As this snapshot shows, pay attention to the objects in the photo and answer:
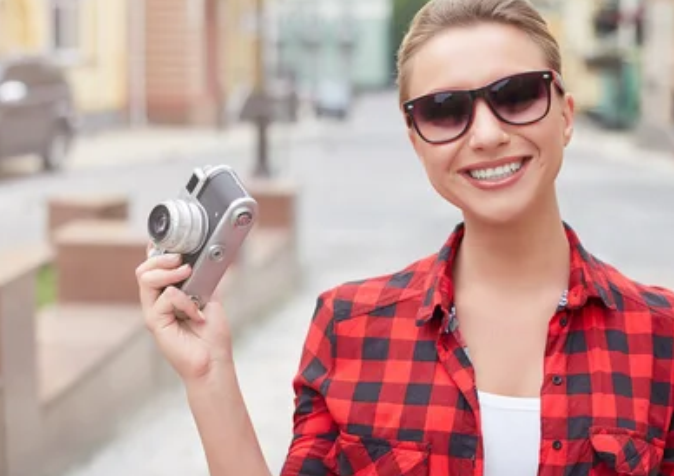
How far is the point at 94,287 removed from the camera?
9.52m

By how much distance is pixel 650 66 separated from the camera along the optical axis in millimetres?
42431

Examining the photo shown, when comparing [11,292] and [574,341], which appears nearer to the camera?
[574,341]

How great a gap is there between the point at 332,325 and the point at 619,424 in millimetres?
409

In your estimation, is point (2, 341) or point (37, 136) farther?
point (37, 136)

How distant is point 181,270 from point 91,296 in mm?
7652

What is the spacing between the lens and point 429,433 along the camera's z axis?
2.16 m

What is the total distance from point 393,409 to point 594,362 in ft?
0.90

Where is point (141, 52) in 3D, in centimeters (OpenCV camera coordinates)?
(-458, -434, 3929)

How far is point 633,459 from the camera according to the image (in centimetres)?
217

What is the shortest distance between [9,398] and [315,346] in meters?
4.34

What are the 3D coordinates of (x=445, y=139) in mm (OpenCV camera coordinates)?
(144, -130, 2208)

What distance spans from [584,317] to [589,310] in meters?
0.01

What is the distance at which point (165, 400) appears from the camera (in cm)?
877

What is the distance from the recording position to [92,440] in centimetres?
762

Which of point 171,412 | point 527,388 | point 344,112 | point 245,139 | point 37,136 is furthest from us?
point 344,112

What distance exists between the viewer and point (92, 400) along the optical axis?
304 inches

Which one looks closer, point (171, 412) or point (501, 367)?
point (501, 367)

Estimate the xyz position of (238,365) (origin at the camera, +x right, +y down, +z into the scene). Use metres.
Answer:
(-0.58, 0.76, 9.93)

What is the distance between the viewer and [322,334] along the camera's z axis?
2277mm

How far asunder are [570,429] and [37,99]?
2203 centimetres

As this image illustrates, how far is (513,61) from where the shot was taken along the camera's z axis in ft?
7.20

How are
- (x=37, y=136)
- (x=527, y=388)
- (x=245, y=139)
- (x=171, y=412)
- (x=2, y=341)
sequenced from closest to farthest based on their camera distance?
(x=527, y=388)
(x=2, y=341)
(x=171, y=412)
(x=37, y=136)
(x=245, y=139)
